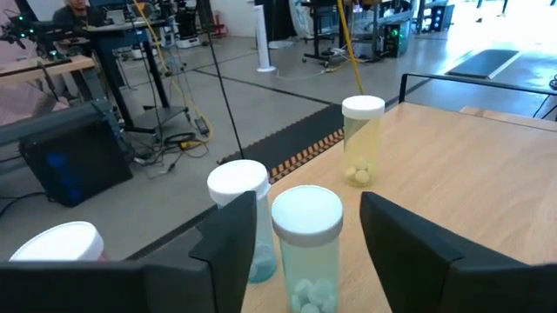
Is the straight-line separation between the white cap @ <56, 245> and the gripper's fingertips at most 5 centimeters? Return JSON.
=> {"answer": false}
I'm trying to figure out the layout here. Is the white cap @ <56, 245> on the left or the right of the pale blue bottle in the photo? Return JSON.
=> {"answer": "left"}
